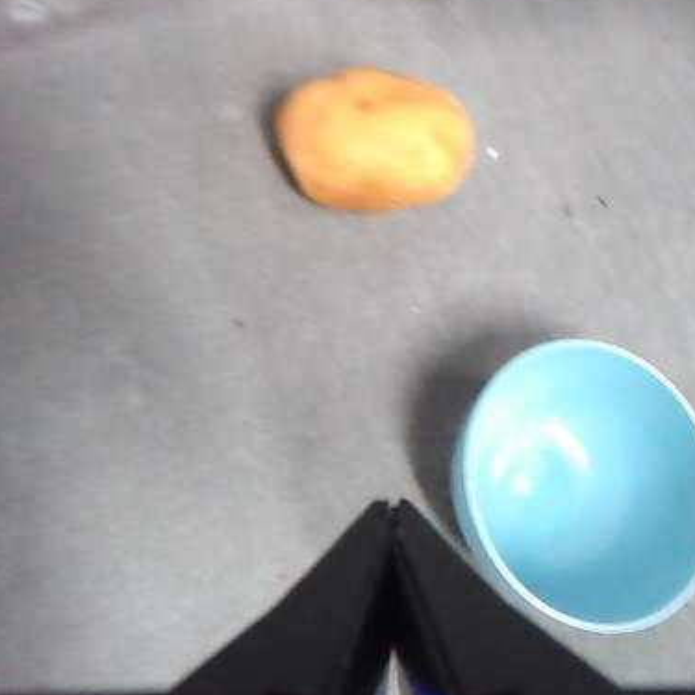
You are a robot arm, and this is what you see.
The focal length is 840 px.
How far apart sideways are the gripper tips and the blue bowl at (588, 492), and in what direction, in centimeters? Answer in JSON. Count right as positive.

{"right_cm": 9.2}

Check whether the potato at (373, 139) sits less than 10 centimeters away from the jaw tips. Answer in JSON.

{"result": false}

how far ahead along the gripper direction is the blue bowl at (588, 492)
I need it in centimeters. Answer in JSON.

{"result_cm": 24.4}

